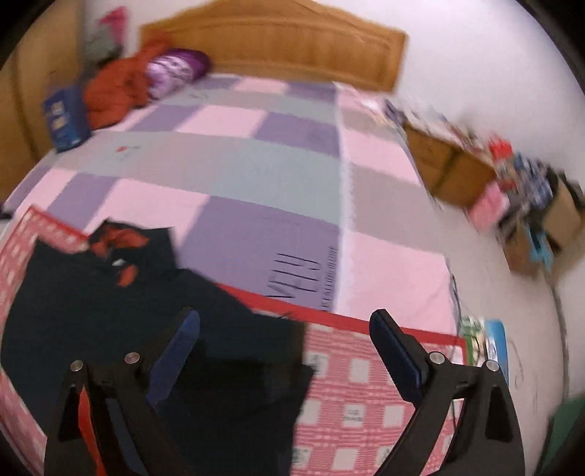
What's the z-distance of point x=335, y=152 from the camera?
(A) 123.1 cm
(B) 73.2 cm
B

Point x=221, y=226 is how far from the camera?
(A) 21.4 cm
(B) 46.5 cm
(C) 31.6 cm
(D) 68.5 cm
B

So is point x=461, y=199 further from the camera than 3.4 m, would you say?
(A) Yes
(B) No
B

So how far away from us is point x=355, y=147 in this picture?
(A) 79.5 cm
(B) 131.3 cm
A

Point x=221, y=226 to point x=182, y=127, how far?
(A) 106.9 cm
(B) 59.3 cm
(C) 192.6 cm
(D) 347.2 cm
B

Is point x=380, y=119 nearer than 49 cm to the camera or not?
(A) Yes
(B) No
B

